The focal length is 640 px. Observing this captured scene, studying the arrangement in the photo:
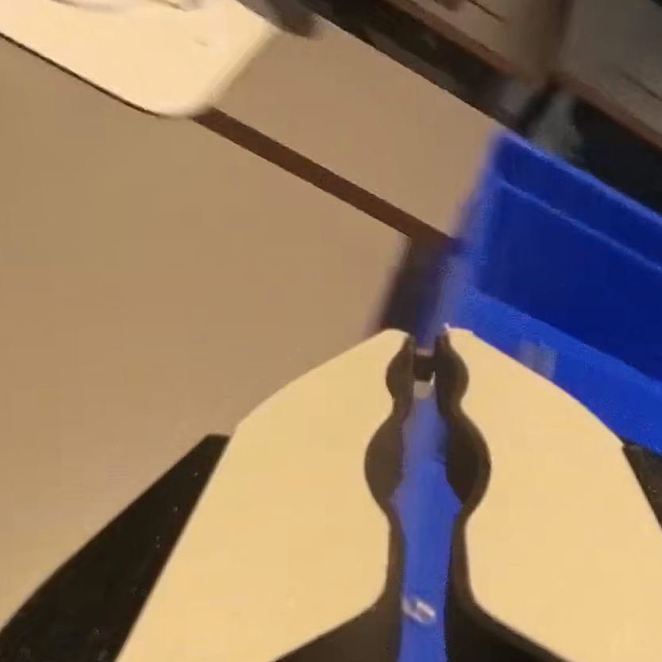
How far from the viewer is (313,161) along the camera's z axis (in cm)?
42.9

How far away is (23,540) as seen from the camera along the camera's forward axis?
25.8 centimetres

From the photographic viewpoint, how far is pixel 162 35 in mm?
441

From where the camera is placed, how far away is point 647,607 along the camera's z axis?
0.063 meters

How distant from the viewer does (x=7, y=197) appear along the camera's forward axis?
0.342 metres

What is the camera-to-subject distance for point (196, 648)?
65 millimetres

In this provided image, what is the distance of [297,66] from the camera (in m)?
0.478

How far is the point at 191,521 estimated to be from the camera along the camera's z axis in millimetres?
81

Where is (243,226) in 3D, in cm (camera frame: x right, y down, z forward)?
(-4.5, -5.8, 38.0)

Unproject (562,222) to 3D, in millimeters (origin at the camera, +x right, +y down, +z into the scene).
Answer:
(135, -62, 357)

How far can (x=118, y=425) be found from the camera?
294 mm

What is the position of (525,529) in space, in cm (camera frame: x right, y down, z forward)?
(2.4, 2.4, 7.4)
